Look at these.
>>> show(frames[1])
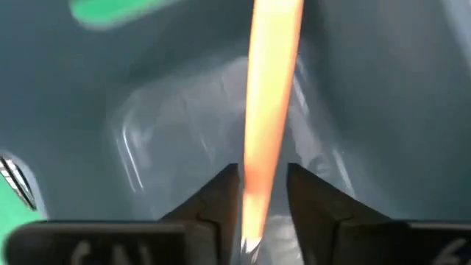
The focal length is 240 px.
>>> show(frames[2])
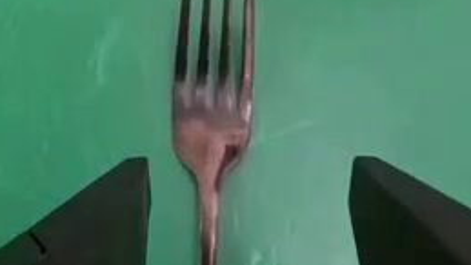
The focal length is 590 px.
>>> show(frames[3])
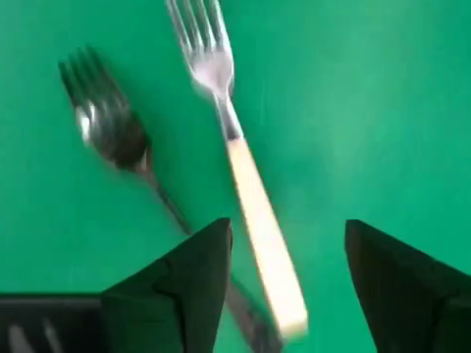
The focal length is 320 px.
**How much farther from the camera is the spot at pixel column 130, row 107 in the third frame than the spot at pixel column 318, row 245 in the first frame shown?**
4.0 inches

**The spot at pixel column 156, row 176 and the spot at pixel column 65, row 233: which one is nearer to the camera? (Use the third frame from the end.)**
The spot at pixel column 65, row 233

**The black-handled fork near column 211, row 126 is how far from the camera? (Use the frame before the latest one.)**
7.2 inches

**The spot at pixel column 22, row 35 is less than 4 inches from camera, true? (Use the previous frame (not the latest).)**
No

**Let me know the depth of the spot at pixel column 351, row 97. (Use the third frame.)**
6.9 inches

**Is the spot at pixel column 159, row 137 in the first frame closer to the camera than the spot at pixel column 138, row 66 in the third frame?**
Yes

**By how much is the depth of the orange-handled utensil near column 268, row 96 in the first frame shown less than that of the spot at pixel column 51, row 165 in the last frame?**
3.4 inches

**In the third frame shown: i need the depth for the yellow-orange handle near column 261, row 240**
7.0 inches

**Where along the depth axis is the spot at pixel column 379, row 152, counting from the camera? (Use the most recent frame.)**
7.1 inches

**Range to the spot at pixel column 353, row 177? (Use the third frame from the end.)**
5.1 inches

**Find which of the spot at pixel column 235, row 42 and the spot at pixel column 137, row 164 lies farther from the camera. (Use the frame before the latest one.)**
The spot at pixel column 235, row 42

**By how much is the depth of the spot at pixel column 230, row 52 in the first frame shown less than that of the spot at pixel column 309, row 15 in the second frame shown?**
2.4 inches

